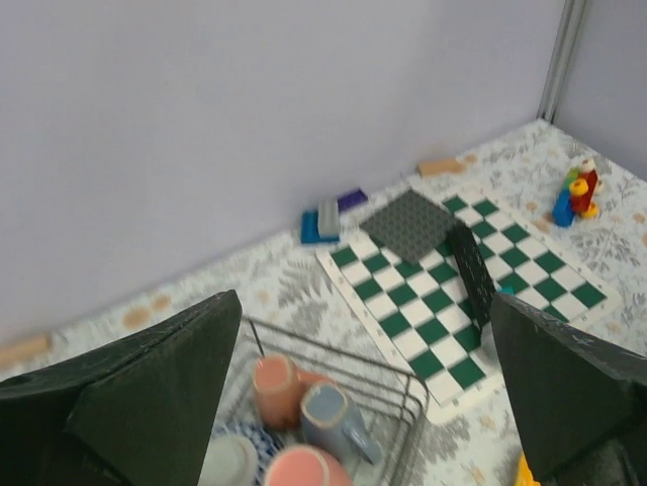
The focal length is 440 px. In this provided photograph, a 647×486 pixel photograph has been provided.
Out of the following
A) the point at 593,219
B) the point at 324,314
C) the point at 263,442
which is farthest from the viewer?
the point at 593,219

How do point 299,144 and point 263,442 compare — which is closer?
point 263,442

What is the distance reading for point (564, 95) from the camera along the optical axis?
83.7cm

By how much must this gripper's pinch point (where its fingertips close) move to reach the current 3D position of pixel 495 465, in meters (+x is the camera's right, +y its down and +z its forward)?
(0.181, 0.230, 0.318)

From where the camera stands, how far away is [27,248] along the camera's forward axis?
59.2 cm

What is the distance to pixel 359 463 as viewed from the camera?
492 millimetres

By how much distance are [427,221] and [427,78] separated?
0.23 metres

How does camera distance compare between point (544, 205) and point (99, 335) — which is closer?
point (99, 335)

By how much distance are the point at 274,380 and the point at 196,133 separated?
13.28 inches

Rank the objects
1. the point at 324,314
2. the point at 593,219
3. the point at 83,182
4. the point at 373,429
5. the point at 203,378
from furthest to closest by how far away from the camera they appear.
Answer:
the point at 593,219 → the point at 324,314 → the point at 83,182 → the point at 373,429 → the point at 203,378

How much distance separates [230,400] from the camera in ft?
1.88

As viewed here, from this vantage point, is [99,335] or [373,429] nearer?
[373,429]

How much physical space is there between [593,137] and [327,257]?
1.940 ft

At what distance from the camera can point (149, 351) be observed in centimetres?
9.5

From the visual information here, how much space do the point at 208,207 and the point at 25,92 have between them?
256 mm

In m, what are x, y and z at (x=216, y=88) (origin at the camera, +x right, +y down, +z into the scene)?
(-0.133, -0.195, 0.566)

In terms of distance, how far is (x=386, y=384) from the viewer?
0.55 m

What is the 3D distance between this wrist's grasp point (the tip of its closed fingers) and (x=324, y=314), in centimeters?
49.8

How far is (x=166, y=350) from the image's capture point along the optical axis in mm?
101

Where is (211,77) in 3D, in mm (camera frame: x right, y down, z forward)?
(-136, -204, 553)

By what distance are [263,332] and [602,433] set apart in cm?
58.5

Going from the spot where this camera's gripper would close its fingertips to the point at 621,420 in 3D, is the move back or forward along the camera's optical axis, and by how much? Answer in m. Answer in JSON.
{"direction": "back", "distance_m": 0.082}

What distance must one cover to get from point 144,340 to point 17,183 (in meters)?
0.54

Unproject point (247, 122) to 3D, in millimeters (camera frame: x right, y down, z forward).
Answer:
(-103, -166, 613)

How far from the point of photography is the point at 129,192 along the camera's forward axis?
1.982 ft

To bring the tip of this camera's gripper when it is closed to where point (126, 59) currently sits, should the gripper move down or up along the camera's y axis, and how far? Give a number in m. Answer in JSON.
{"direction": "up", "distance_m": 0.223}

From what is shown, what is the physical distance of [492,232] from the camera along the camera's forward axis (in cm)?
69.4
